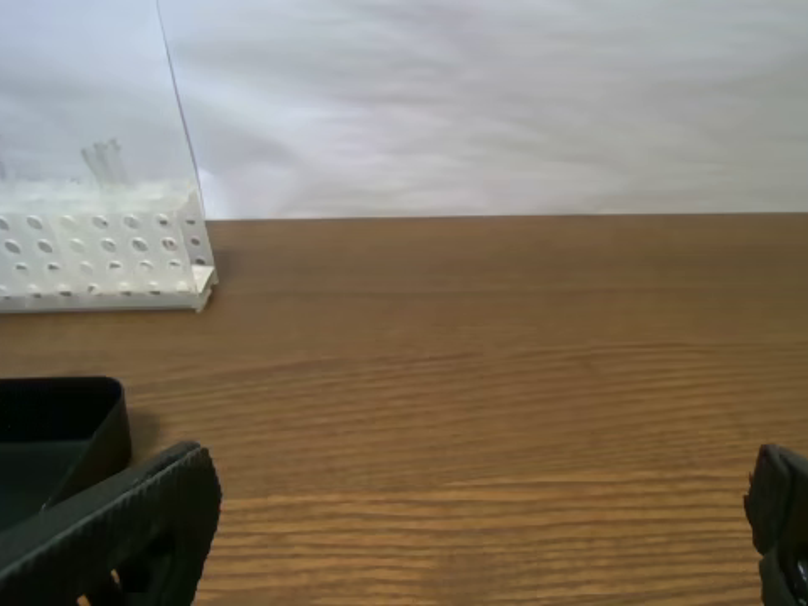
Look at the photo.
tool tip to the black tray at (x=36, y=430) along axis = 17.2 cm
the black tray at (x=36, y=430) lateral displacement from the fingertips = left by 26.6 cm
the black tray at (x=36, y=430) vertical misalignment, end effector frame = down by 14.3 cm
